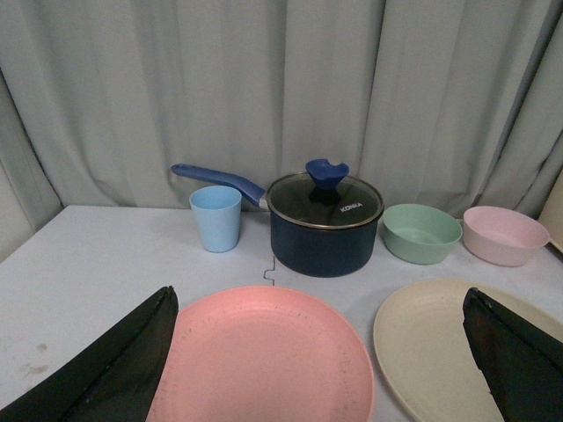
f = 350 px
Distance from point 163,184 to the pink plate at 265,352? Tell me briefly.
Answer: About 0.362 m, straight-line.
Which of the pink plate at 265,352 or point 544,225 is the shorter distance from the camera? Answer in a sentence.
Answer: That would be the pink plate at 265,352.
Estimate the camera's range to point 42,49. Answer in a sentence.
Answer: Its depth is about 0.485 m.
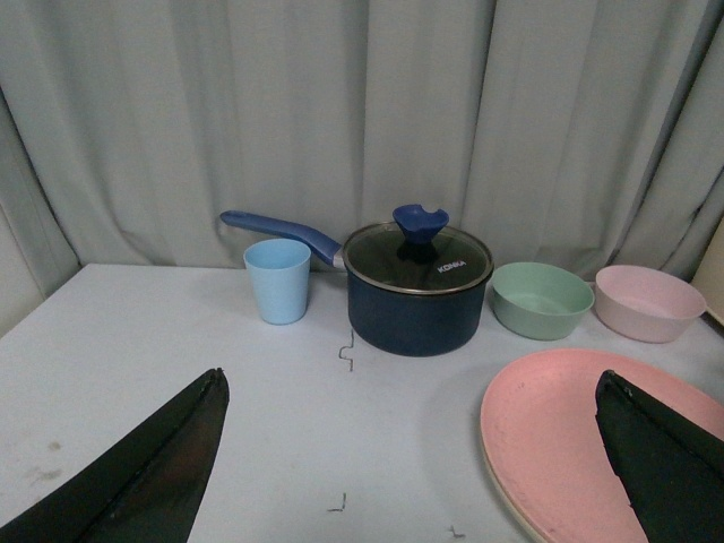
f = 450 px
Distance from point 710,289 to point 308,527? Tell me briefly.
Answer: About 0.567 m, straight-line.
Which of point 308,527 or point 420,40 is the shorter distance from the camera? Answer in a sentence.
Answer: That would be point 308,527.
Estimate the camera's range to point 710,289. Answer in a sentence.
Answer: Its depth is about 0.570 m.
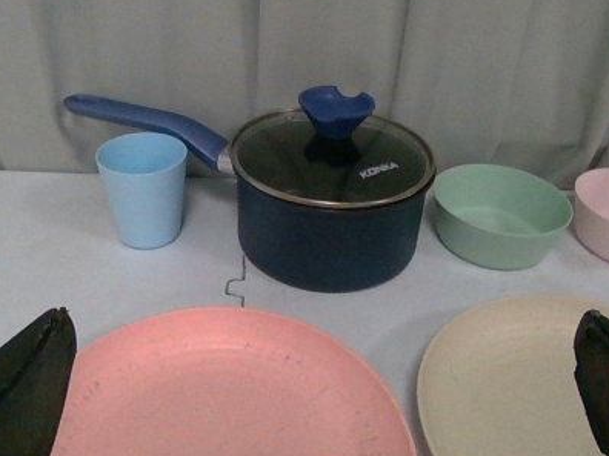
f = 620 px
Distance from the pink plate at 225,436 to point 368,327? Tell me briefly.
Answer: About 0.146 m, straight-line.
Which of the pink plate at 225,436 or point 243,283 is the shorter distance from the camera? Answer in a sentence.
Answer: That would be the pink plate at 225,436.
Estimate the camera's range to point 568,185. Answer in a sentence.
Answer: Its depth is about 0.646 m.
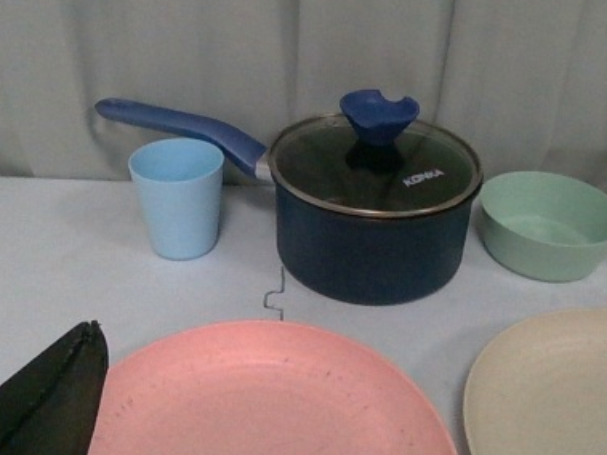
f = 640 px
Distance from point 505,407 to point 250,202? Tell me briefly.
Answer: About 0.314 m, straight-line.
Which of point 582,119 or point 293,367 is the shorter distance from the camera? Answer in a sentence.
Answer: That would be point 293,367.
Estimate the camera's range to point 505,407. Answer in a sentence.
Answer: Its depth is about 0.415 m.
